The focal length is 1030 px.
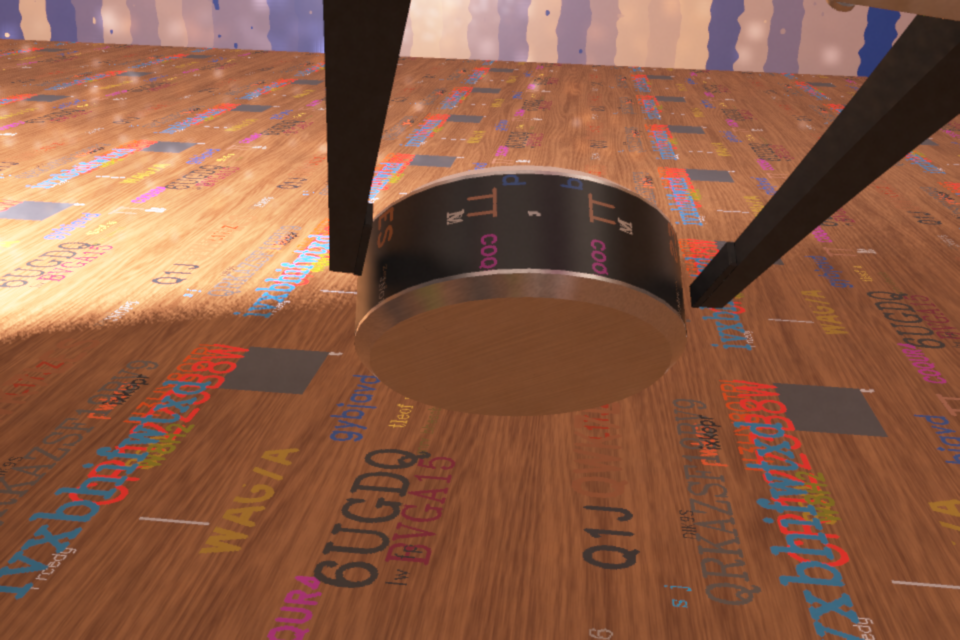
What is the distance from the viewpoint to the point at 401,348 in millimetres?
255

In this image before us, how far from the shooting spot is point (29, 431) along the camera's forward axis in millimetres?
530

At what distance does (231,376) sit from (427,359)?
368mm

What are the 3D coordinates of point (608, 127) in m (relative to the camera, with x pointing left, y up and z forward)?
(-0.186, 0.278, 1.490)

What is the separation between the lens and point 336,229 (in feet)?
0.76

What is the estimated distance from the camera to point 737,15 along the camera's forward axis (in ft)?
7.28

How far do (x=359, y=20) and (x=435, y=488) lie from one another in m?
0.35

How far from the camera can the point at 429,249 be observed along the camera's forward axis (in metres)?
0.24

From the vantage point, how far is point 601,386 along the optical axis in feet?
0.91

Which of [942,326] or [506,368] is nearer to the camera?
[506,368]

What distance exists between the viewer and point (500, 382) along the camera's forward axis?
0.28 m

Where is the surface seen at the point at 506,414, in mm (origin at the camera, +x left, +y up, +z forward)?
(-8, -27, 298)

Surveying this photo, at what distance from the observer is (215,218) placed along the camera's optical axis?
0.94 metres

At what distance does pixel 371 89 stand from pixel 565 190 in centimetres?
6.8

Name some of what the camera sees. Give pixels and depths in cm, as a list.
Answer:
- can [520, 293]: 22.9 cm

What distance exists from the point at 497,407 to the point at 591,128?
1.23 meters

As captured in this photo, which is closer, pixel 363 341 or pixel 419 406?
pixel 363 341

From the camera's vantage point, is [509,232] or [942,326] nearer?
[509,232]
